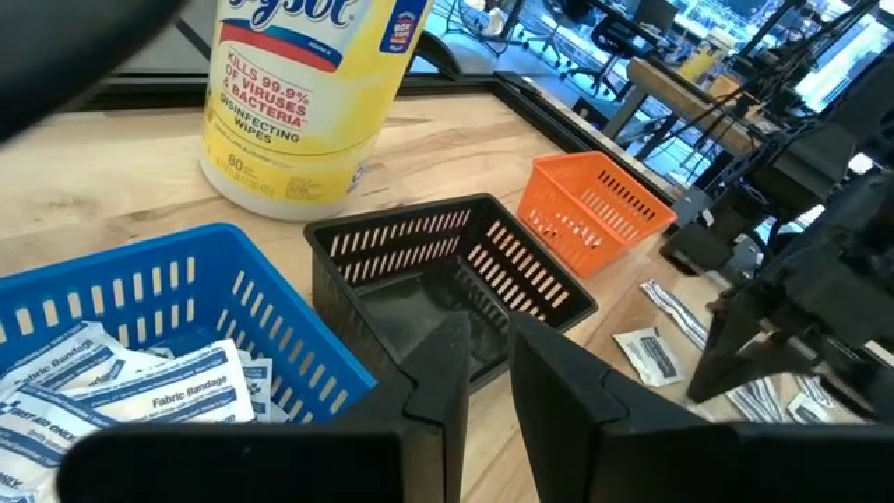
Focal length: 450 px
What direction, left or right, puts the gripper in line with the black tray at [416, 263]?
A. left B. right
A
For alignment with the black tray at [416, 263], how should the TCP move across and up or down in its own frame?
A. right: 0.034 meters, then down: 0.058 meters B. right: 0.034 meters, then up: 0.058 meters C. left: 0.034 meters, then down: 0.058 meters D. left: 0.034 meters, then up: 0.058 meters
C
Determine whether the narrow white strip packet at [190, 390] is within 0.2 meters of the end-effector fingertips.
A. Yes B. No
A
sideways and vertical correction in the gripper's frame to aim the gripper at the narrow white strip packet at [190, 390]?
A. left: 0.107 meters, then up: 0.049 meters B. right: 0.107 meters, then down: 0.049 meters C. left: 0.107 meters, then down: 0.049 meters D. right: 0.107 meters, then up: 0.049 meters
C
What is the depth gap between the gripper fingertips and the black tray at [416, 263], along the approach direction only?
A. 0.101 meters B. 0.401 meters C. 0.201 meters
C
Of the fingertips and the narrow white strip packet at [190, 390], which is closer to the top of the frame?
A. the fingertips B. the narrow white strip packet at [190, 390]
A
